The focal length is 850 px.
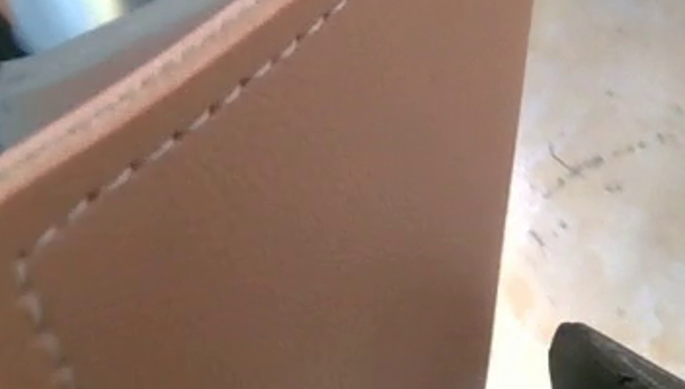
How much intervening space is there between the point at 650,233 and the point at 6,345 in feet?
0.56

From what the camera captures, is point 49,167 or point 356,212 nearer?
point 49,167

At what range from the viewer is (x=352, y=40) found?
0.07 metres

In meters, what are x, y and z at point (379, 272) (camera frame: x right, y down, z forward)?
(0.004, 0.009, 0.092)

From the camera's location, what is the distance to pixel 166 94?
57 mm

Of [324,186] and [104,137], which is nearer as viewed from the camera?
[104,137]

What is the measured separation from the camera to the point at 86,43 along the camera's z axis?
0.370 feet

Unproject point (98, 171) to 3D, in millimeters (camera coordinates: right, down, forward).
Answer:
(-16, -1, 54)

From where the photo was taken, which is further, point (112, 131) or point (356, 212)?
point (356, 212)

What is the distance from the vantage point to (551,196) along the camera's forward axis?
0.21 meters

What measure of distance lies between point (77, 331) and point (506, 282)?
17.7 cm

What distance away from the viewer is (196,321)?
67 mm

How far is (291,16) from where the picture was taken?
2.57 inches

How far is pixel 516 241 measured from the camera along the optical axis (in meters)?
0.22

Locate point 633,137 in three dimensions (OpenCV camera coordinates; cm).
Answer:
(6.8, -1.3, 19.8)

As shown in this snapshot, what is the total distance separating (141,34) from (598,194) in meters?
0.13

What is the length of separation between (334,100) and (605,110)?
144 millimetres

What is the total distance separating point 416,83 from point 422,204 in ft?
0.05

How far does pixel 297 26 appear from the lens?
0.07 meters

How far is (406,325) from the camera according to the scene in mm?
103
